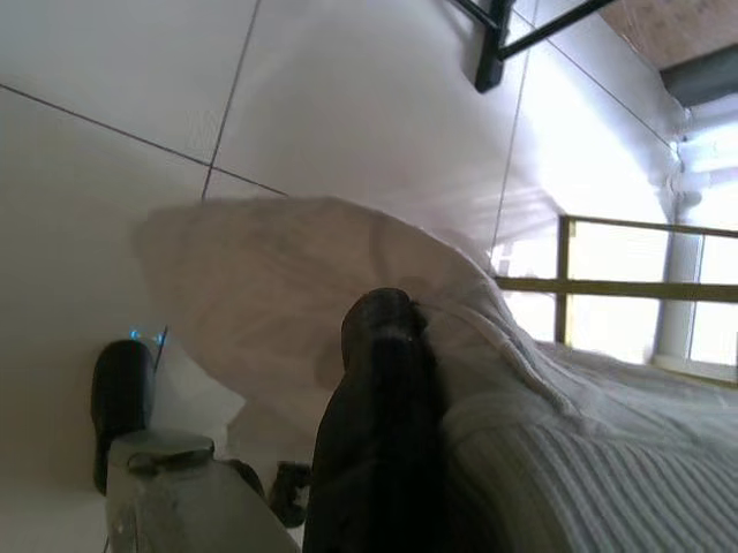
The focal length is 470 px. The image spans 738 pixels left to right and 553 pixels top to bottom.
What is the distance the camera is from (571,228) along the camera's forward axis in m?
1.088

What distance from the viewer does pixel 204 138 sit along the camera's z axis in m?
0.615

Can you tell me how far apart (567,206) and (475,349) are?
106.0 cm

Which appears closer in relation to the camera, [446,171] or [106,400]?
[106,400]

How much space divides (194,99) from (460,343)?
2.088 feet

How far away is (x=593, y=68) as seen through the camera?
1.089m

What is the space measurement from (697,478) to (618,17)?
142.3 cm

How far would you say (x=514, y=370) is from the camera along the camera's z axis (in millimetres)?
70

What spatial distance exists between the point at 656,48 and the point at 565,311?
2.745 feet

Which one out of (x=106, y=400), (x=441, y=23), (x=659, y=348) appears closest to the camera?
(x=106, y=400)

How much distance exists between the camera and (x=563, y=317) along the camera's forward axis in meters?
1.053

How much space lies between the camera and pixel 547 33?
774 millimetres

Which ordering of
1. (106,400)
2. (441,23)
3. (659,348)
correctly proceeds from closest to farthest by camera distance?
(106,400) < (441,23) < (659,348)

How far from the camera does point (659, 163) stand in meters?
1.240

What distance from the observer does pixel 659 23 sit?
1197 mm

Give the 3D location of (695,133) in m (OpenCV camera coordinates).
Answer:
(0.950, -0.429, 1.342)

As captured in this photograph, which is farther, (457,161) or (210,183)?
(457,161)

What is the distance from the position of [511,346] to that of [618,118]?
1.288 metres

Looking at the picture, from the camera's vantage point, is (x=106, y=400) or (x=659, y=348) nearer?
(x=106, y=400)

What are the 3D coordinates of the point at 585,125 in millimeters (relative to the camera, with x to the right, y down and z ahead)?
(493, -356, 1061)

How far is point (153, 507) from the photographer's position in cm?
27.1

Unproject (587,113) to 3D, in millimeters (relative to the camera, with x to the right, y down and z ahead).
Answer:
(502, -386, 1068)

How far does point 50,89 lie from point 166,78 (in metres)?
0.130
